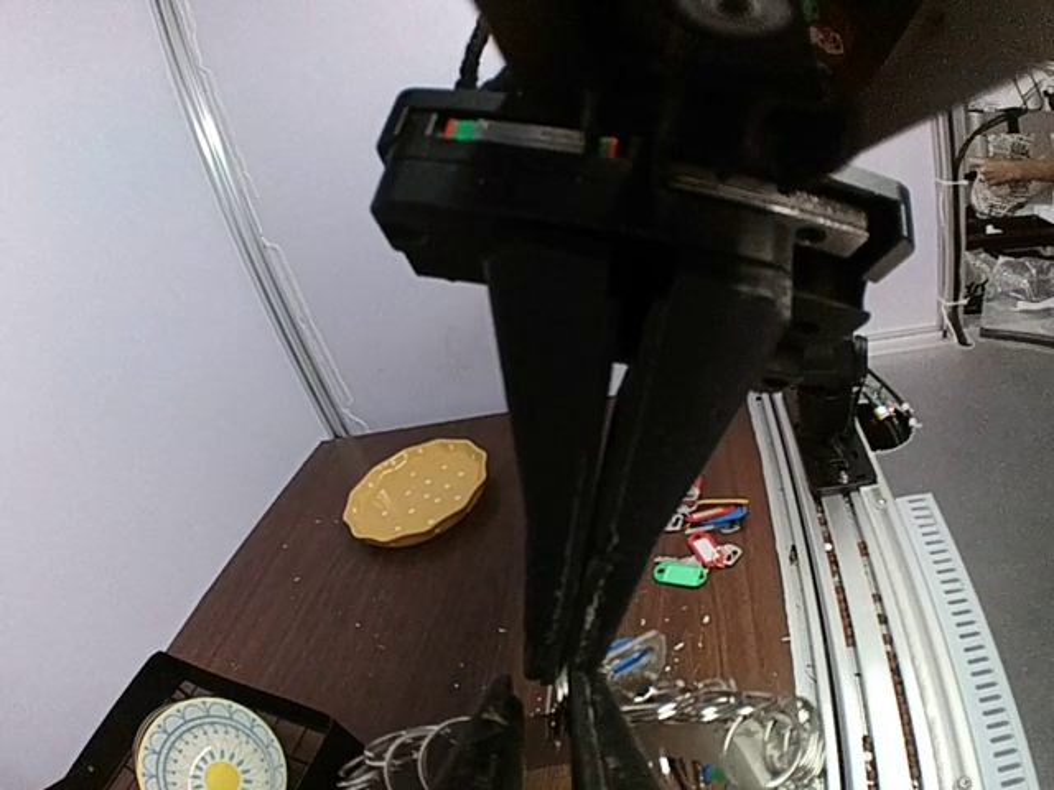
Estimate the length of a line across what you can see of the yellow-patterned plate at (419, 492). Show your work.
True span ~ 19.0 cm
Opposite edges: (350, 527), (485, 460)
Apparent span = sqrt((485 - 350)**2 + (527 - 460)**2) = 151 px
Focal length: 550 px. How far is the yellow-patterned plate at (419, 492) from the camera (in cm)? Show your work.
Distance = focal length * true span / apparent span = 550 * 19.0 / 151 = 69.2 cm
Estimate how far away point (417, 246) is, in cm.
9.7
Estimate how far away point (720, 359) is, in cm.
7.9
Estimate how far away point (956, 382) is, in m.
0.546
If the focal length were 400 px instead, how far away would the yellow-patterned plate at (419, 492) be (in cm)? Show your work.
Distance = focal length * true span / apparent span = 400 * 19.0 / 151 = 50.3 cm
